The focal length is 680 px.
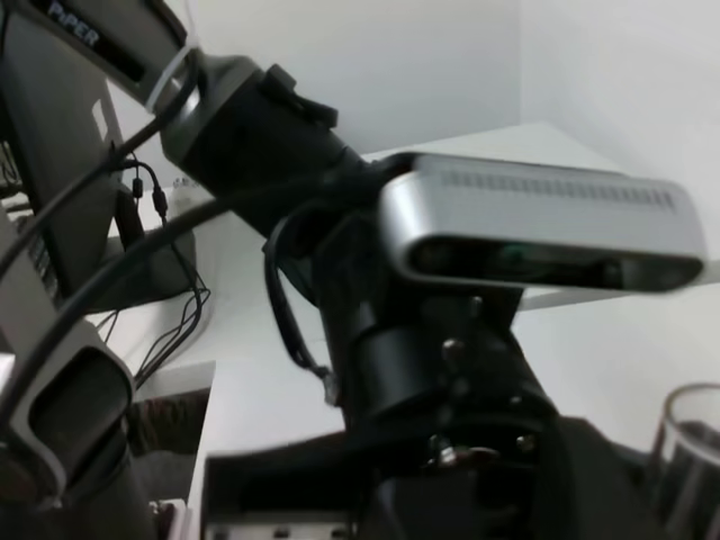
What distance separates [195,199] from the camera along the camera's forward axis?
1.142 meters

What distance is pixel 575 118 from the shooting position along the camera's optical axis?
121.8 cm

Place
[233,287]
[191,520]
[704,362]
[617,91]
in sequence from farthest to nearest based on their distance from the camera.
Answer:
1. [617,91]
2. [233,287]
3. [704,362]
4. [191,520]

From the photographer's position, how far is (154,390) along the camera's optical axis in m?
0.721

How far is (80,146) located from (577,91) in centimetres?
83.3

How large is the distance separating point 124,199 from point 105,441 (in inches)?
20.30

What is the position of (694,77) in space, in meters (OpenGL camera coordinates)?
(0.439, 0.269, -0.872)

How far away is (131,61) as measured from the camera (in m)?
0.294

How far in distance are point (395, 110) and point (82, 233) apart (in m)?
0.796

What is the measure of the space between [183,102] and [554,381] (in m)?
0.472

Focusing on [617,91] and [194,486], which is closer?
[194,486]

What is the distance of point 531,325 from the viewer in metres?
0.736

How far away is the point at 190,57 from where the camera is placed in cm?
29.8

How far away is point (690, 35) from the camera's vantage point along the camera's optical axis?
86.4cm

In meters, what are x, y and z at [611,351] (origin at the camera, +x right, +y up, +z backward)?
(0.260, -0.061, -0.680)

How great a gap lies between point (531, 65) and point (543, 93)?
0.227 ft

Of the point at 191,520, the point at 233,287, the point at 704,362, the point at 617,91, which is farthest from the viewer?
the point at 617,91

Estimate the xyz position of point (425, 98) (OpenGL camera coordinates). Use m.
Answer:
(0.155, 0.380, -1.363)

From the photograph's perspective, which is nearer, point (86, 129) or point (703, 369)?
point (703, 369)

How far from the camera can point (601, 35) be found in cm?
106.9

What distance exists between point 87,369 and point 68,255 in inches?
11.77

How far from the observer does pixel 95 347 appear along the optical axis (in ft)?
1.406
